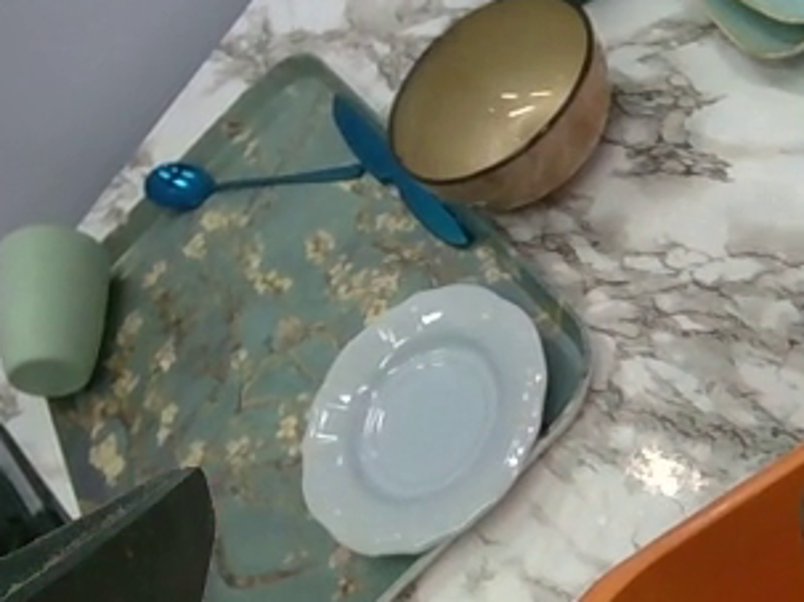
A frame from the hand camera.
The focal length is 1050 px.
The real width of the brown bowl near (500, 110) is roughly 12.4 cm.
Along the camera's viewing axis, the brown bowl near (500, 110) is 61.7 cm out.
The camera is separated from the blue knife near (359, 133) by 70.5 cm.
